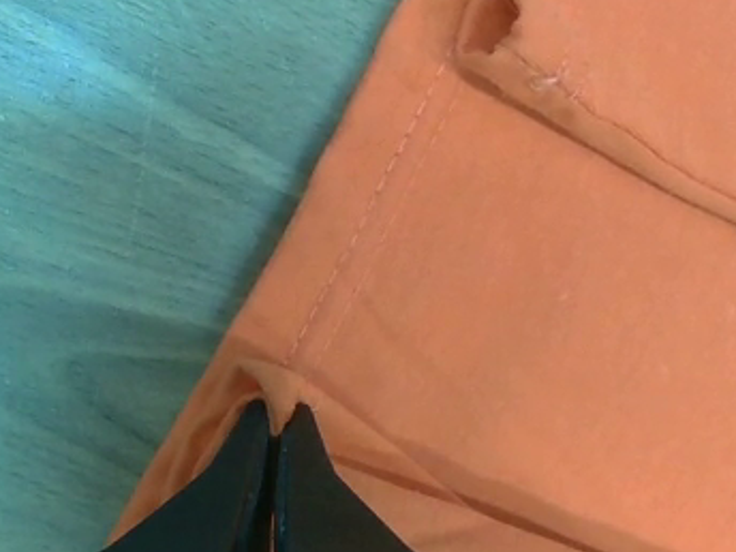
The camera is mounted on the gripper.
Along the viewing direction, how far away is the spot at (580, 101) in meters?
Answer:
0.166
Tell me how far it is between the spot at (118, 142) and the spot at (546, 386). In meters, please.
Answer:
0.100
Does the spot at (600, 56) fall at a range of less than 0.08 m from the camera? (yes/no)
Answer:
no
Of the spot at (123, 140) and the spot at (546, 386), which has the smaller depth?
Answer:
spot at (123, 140)
How far apart are the spot at (580, 101) and the spot at (722, 296) in real space, point to point in meters?
Answer:
0.056
Estimate the true distance between the spot at (458, 84) and the spot at (600, 56). In meters, please.
Answer:
0.029
Which one is closer up, the spot at (118, 142) or the spot at (722, 296)?
Answer:
spot at (118, 142)
Guess how far the spot at (458, 84) is from the lens. In meters, please.
Answer:
0.165
